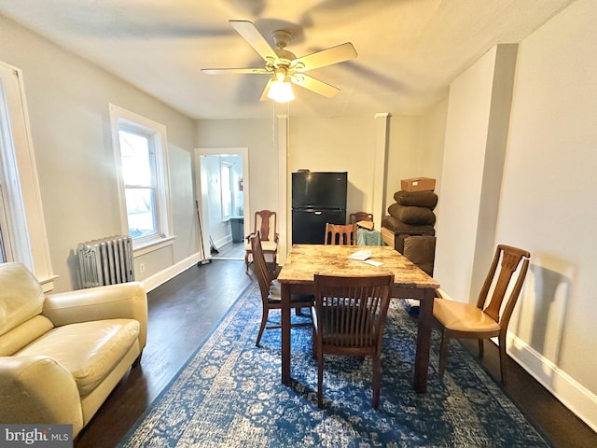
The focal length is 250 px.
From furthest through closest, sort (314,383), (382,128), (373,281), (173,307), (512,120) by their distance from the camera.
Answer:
1. (382,128)
2. (173,307)
3. (512,120)
4. (314,383)
5. (373,281)

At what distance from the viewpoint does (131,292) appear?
6.09 ft

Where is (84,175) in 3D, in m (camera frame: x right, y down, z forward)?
(-2.05, -0.46, 2.45)

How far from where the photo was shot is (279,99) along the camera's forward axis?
7.06 feet

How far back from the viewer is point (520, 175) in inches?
79.7

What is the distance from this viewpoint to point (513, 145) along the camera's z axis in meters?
2.10

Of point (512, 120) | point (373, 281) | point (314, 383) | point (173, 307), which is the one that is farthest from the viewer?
point (173, 307)

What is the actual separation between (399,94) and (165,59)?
2668 mm

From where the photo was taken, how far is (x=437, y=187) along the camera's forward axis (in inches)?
140

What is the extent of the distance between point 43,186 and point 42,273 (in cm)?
70

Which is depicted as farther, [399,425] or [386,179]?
[386,179]

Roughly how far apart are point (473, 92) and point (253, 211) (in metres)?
3.53

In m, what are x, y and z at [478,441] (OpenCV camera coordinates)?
(0.98, 1.17, 1.38)

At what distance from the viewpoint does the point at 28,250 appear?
1.98m

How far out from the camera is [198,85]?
9.62 feet

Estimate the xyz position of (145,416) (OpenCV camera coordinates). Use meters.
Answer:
(-0.91, 1.14, 1.51)

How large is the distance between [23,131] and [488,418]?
3.70 meters

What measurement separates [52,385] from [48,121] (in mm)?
2092

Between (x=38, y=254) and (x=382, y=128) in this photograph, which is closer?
(x=38, y=254)

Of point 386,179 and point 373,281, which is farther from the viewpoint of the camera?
point 386,179

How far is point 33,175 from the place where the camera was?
1.98 metres

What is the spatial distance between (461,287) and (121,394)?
9.89ft

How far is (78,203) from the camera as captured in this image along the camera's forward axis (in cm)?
240
